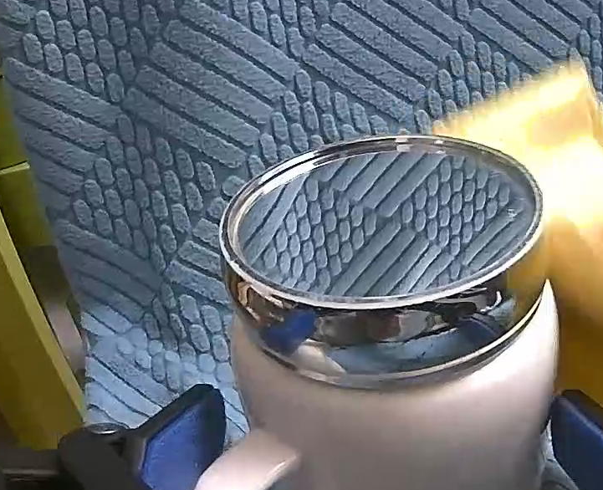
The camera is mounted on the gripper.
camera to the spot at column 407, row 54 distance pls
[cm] 26.7 cm, roughly.
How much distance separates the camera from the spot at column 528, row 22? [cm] 27.3 cm.
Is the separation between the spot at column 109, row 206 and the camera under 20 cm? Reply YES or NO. NO
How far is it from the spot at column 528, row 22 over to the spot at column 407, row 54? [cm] It's about 6.5 cm.
